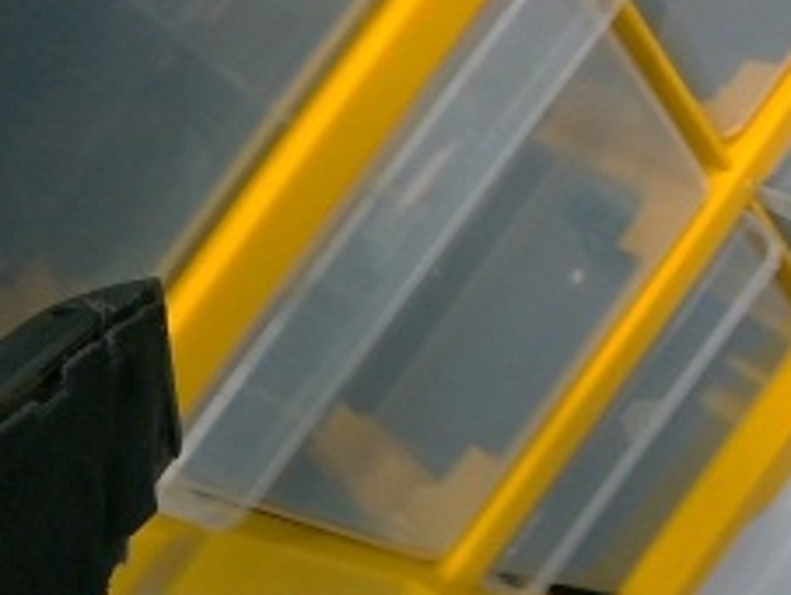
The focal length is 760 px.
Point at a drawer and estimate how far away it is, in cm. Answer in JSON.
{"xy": [523, 204], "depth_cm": 15.0}
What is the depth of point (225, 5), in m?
0.10
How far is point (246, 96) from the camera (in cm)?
11.1
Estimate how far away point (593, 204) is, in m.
0.16
